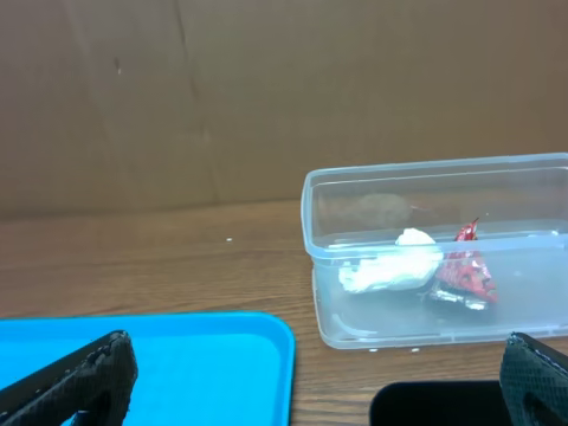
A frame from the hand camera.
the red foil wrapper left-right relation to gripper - right
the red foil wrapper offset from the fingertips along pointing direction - 17.8 cm
